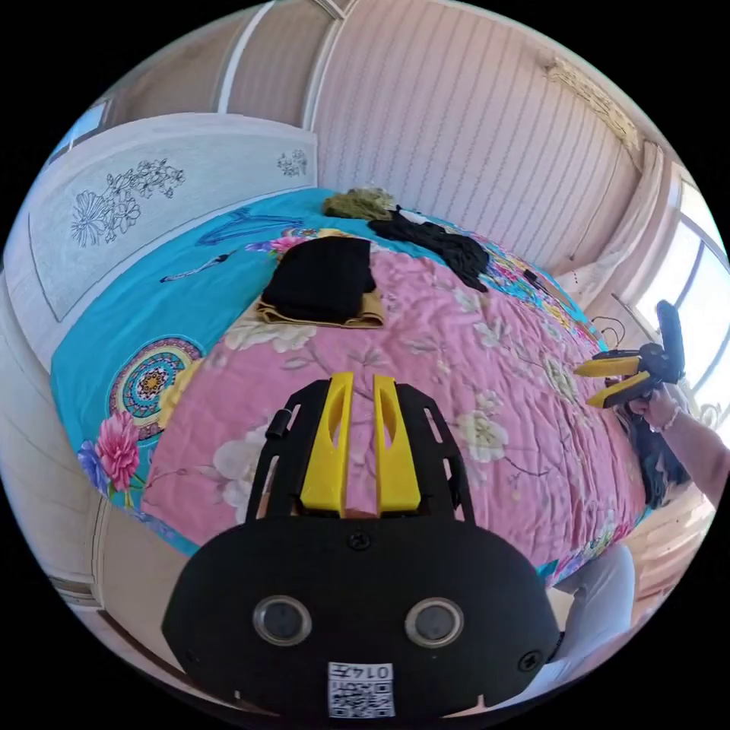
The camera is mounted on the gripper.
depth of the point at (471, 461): 318 mm
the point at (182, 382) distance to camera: 291 mm
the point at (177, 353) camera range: 322 mm
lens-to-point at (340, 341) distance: 412 mm
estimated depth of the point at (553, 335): 700 mm
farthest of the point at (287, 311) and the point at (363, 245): the point at (363, 245)
